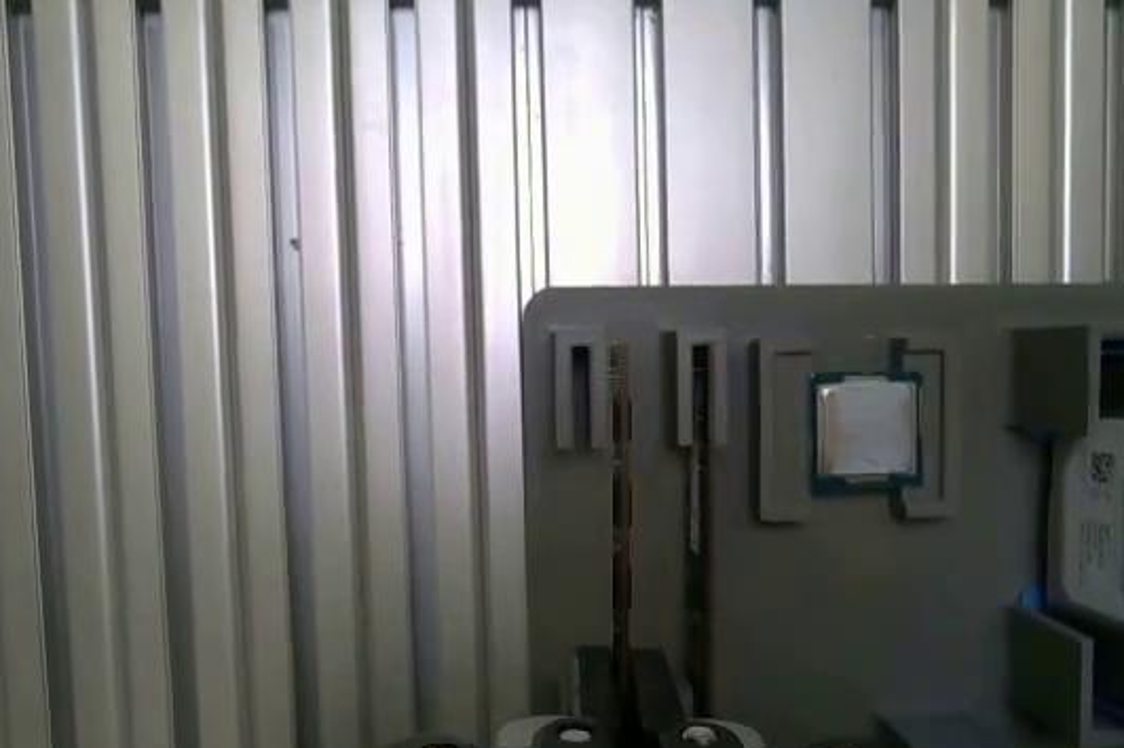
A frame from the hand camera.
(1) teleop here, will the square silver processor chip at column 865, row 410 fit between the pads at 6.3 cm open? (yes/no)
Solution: yes
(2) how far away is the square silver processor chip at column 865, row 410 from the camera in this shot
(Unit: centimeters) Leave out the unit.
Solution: 25.7
